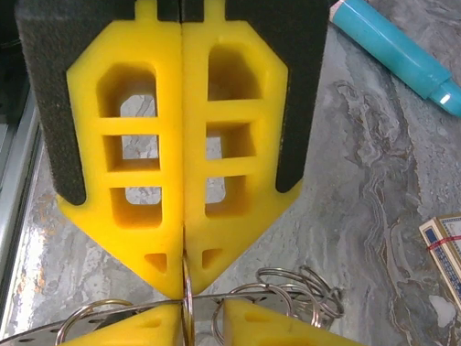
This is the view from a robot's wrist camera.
What move do the gripper fingers need, in their own frame, to reach the teal pen at (410,62)?
20.7 cm right, 3.2 cm up, 29.7 cm forward
